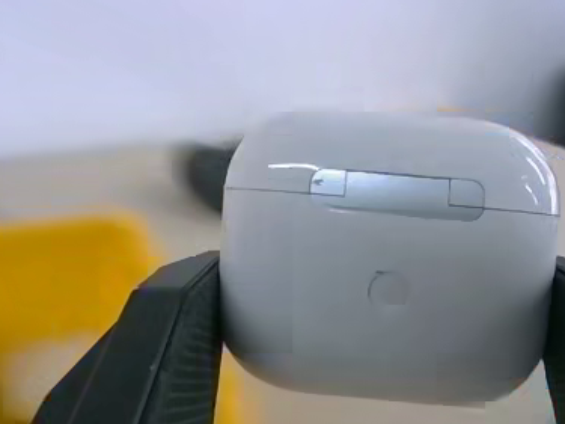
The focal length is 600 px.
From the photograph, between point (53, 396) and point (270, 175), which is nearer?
point (53, 396)

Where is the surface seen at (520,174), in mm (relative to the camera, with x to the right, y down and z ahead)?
(35, -6, 86)

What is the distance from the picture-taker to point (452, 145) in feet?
0.287

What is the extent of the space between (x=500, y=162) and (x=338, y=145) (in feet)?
0.080

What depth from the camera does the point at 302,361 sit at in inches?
3.56

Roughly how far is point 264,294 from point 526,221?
1.61 inches

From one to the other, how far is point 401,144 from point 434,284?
0.071ft

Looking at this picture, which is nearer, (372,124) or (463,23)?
(372,124)

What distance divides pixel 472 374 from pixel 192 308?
0.137ft

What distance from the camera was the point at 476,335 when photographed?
0.084 meters

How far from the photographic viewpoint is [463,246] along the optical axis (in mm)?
85

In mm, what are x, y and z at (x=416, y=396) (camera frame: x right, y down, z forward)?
(20, 28, 88)

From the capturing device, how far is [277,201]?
0.296 feet

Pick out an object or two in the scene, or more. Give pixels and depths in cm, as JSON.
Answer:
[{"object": "case", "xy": [390, 255], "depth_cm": 8.7}]

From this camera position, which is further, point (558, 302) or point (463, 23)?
point (463, 23)

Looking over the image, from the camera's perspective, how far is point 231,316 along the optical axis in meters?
0.094

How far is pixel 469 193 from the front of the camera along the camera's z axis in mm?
86

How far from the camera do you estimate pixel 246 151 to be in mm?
92
